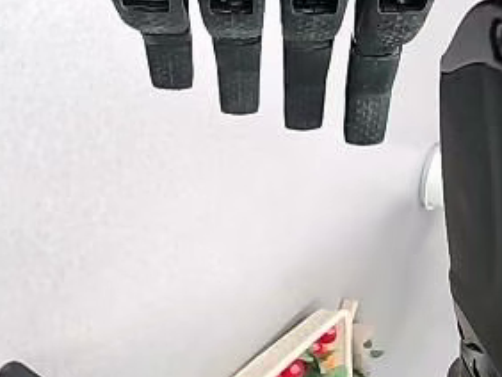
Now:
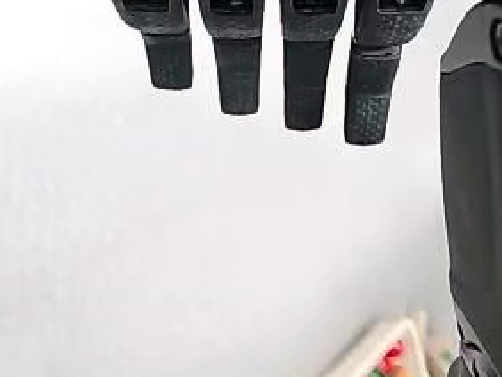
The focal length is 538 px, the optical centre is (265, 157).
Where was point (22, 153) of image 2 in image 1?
[39, 114]
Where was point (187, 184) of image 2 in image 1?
[181, 162]
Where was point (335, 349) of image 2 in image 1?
[275, 328]
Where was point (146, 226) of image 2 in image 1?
[137, 198]
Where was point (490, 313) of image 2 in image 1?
on the gripper
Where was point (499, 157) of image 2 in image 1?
on the gripper
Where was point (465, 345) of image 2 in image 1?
on the gripper
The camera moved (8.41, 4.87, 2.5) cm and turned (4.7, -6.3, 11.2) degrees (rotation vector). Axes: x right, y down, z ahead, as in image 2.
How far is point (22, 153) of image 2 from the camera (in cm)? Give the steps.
Same point in image 1: (39, 114)
Lens distortion: small
Corrected for the turn = (39, 114) rotated by (-4.7, 6.3, -11.2) degrees = (106, 196)
Disparity in x = 106 - 22 = 84 px
Pixels from centre = 106 - 265 = -159 px
Depth = (focal length * move right - pixels from centre * move ahead) / disparity = (538 * 8.41 - (-159) * 2.5) / 84 = (4524.58 - (-397.5)) / 84 = 4922.08 / 84 = 58.6 cm
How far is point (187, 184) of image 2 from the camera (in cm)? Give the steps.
Same point in image 1: (181, 162)
Lens distortion: small
Corrected for the turn = (181, 162) rotated by (-4.7, 6.3, -11.2) degrees = (247, 216)
Disparity in x = 247 - 187 = 60 px
Pixels from centre = 247 - 265 = -18 px
Depth = (focal length * move right - pixels from centre * move ahead) / disparity = (538 * 8.41 - (-18) * 2.5) / 60 = (4524.58 - (-45)) / 60 = 4569.58 / 60 = 76.2 cm
